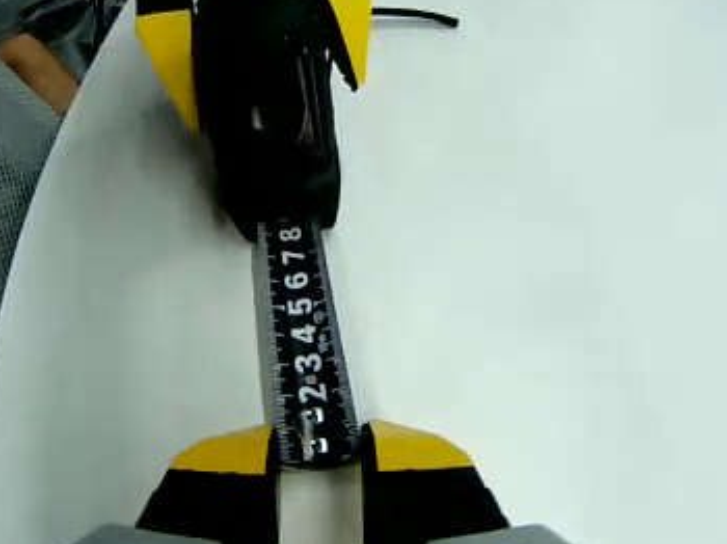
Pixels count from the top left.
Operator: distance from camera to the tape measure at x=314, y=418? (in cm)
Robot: 11.2 centimeters
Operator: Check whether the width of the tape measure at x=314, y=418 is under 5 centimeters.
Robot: yep
